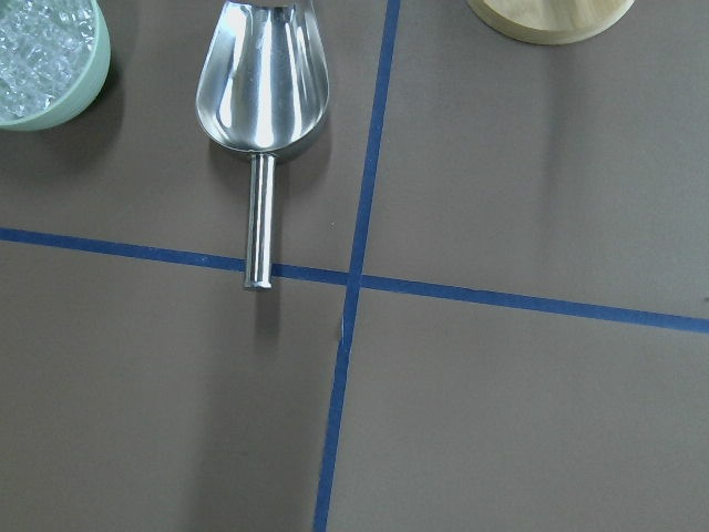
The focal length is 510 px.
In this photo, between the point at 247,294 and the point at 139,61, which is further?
the point at 139,61

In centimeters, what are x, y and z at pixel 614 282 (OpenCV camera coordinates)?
(19.3, 1.3, 38.2)

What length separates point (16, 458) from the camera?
0.39 m

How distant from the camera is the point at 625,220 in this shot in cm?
38.7

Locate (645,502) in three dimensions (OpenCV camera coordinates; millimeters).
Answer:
(205, 169, 362)

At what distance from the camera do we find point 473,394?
1.237 ft

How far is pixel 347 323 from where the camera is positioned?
38.8cm

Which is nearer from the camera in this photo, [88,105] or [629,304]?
[629,304]

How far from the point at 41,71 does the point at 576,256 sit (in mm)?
426

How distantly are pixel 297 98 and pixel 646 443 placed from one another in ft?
1.18

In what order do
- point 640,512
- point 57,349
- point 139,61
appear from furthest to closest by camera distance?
point 139,61, point 57,349, point 640,512

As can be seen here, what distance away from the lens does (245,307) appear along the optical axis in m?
0.39

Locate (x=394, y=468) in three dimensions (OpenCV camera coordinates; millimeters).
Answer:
(28, 148, 373)

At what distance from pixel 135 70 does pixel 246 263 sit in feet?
0.68

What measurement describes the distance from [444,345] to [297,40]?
0.849 ft

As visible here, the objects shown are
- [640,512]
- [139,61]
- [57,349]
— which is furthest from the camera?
[139,61]

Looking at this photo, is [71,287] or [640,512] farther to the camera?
[71,287]

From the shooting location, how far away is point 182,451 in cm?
38.1

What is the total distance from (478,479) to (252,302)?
0.693 ft

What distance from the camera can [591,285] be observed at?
38.3cm

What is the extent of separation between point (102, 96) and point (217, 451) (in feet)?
0.98

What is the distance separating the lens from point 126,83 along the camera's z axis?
1.379 feet

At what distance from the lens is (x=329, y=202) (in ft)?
1.31
